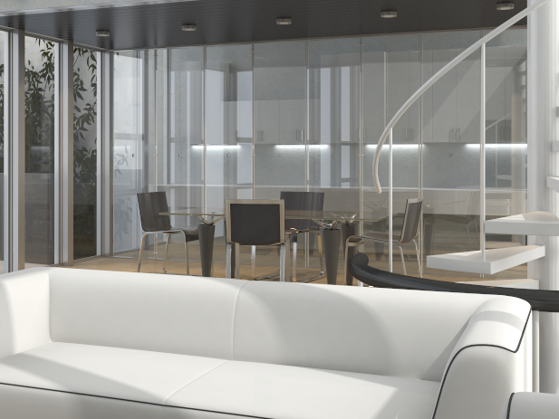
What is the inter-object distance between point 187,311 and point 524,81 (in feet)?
19.3

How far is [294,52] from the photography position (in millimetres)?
9419

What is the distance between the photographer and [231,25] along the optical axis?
837 centimetres

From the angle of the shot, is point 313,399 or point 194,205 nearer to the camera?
point 313,399

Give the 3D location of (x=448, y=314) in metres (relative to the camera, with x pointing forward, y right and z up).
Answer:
(3.45, 0.71, -0.44)

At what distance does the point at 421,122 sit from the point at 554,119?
4.35 m

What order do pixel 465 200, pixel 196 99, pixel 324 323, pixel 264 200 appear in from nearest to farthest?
pixel 324 323, pixel 264 200, pixel 465 200, pixel 196 99

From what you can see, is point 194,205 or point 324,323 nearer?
point 324,323

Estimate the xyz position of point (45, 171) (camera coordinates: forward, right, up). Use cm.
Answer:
(929, -273, 44)

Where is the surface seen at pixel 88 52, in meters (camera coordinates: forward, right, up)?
(10.00, -2.42, 2.00)

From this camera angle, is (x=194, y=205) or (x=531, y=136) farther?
(x=194, y=205)

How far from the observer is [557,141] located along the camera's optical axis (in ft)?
15.0

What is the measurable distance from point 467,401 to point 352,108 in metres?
6.72

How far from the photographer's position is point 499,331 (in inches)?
112

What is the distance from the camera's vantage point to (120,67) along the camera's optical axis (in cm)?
1026

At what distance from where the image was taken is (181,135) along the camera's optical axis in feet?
32.8

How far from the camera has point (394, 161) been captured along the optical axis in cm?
908

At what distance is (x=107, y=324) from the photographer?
399 centimetres

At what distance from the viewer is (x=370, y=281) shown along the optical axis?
439 centimetres

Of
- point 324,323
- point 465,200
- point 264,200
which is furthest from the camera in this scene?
point 465,200

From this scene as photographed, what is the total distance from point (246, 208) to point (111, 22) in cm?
251

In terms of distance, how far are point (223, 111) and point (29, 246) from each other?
9.12 feet

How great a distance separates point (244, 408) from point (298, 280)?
5466 millimetres
